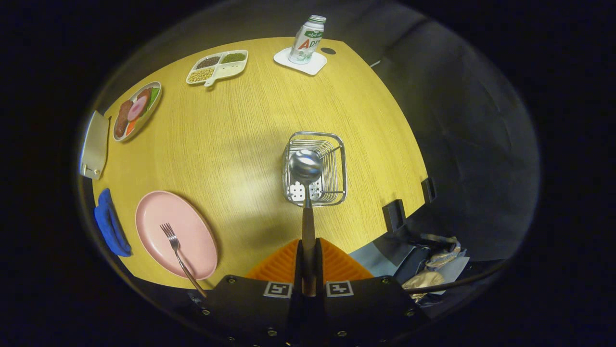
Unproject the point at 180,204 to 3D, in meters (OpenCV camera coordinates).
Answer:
(-0.228, 0.048, 0.200)

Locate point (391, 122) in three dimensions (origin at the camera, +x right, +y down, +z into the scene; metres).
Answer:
(0.227, -0.190, 0.386)

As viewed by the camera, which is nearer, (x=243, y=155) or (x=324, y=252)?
(x=324, y=252)

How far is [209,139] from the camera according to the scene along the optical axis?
0.799 ft

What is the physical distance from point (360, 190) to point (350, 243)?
130 millimetres

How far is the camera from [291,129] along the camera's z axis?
294 millimetres

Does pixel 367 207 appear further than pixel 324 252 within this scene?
Yes

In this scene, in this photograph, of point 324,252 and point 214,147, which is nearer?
point 324,252

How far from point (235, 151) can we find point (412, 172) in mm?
444

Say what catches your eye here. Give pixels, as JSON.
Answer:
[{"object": "spoon", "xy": [305, 168]}, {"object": "bottle", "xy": [307, 39]}, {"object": "blue cloth", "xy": [110, 224]}, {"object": "divided snack tray", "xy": [217, 66]}, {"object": "fork", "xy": [175, 247]}, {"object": "pink plate", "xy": [154, 221]}]

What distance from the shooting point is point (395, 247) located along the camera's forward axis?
3.789 feet

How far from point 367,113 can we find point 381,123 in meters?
0.048

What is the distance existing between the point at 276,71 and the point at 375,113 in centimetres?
29.5

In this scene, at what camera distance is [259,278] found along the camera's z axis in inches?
2.99

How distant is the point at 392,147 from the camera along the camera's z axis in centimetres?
37.1

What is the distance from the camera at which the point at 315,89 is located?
12.84 inches

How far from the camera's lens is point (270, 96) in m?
0.291

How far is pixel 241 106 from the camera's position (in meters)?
0.270
